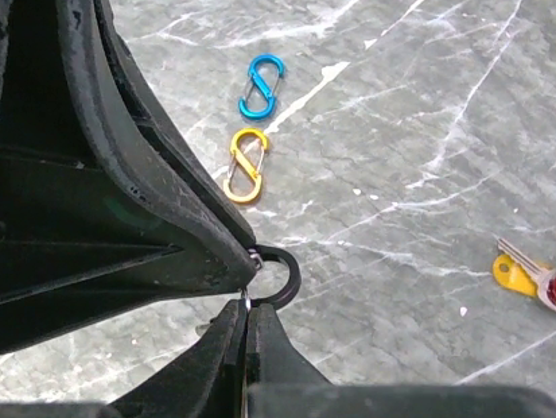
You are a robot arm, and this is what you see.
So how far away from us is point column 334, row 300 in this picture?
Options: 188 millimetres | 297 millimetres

297 millimetres

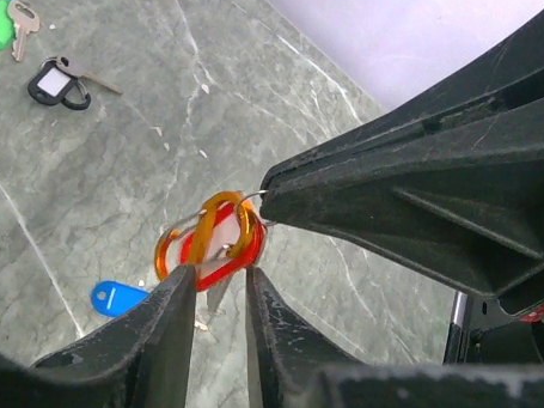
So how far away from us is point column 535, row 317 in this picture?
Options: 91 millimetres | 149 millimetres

149 millimetres

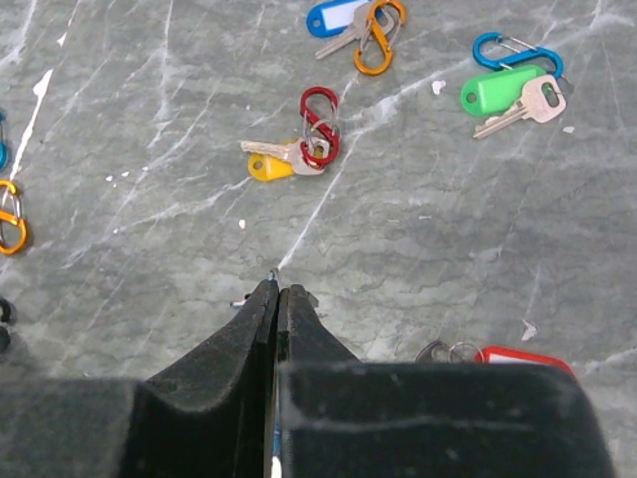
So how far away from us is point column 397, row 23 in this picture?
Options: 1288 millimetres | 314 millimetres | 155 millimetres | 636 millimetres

314 millimetres

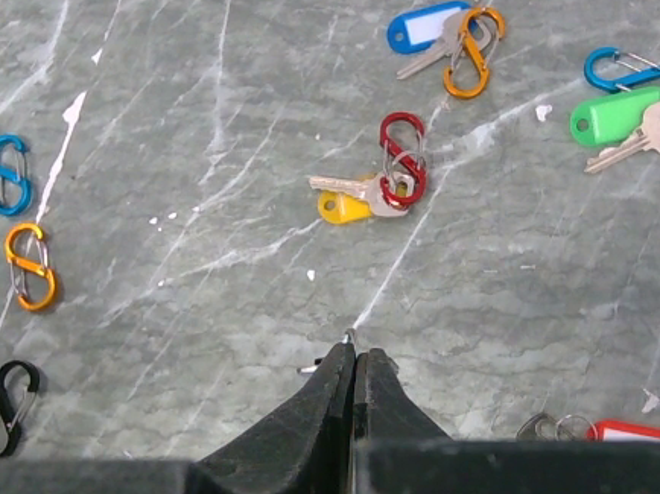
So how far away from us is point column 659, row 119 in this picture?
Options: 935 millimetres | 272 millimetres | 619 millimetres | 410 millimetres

272 millimetres

